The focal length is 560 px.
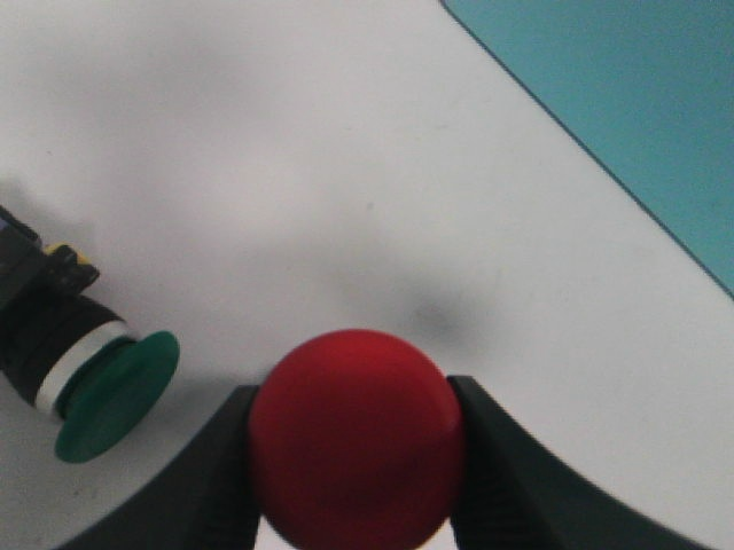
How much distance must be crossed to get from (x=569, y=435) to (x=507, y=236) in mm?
68

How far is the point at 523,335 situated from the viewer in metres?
0.188

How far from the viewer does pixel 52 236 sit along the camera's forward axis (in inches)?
6.86

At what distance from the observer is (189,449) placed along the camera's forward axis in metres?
0.083

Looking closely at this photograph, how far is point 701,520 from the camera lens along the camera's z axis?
0.181 meters

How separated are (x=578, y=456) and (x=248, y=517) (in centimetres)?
12.8

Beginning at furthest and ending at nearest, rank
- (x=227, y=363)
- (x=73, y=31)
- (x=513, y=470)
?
(x=73, y=31) > (x=227, y=363) > (x=513, y=470)

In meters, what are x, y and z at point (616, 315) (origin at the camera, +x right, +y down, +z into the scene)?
(0.086, 0.023, 0.195)

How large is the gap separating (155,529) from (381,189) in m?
0.142

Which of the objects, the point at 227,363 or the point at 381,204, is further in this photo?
the point at 381,204

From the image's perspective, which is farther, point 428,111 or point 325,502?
point 428,111

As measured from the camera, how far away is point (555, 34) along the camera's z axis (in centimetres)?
21.3

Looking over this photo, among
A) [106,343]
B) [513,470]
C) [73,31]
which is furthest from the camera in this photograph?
[73,31]

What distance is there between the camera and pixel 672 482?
7.20 inches

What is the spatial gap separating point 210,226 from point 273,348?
0.147 feet

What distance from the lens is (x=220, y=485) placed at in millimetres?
78

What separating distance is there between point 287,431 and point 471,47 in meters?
0.174

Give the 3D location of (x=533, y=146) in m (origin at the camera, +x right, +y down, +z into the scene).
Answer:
(0.061, -0.038, 0.207)

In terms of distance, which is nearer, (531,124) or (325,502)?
(325,502)

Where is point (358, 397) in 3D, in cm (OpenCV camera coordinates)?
(-0.1, 2.3, 8.7)

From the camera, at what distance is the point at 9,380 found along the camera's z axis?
0.148 m

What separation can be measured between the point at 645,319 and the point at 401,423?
14.3 cm

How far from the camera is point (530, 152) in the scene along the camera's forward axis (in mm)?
206
